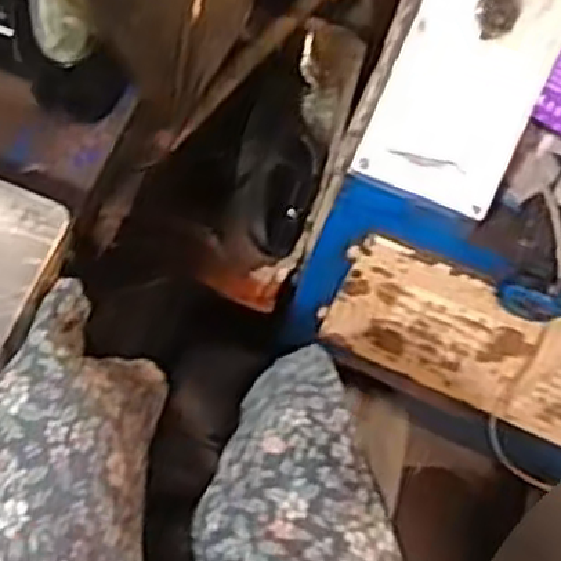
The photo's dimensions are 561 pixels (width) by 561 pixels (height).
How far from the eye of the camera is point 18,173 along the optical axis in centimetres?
76.3

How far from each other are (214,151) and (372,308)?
270mm

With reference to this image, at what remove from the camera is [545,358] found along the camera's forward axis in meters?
1.020

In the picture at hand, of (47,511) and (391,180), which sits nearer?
(47,511)

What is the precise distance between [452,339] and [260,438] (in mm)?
397

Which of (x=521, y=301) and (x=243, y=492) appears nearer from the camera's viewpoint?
(x=243, y=492)

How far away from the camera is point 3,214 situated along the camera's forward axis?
26.44 inches

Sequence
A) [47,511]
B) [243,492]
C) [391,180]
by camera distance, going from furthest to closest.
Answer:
[391,180]
[243,492]
[47,511]

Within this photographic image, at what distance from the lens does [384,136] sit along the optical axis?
863 millimetres

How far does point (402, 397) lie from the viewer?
4.068 feet

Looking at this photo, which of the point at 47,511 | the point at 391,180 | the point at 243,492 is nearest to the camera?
the point at 47,511

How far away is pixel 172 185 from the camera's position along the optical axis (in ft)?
3.667

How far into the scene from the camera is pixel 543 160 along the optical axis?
93.4cm

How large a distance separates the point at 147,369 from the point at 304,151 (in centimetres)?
45.2

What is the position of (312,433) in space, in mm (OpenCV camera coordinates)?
(22, 112, 720)

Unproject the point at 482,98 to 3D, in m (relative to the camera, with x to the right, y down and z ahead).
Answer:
(0.178, -0.162, 0.844)

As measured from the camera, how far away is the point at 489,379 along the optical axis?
111.3 centimetres

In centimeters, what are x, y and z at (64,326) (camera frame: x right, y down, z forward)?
(-15.3, 3.3, 65.4)

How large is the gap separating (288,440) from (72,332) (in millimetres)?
178

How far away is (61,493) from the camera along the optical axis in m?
0.567

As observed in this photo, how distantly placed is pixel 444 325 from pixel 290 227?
216 mm

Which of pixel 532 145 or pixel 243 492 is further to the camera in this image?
pixel 532 145

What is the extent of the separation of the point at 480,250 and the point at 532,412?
0.307 meters
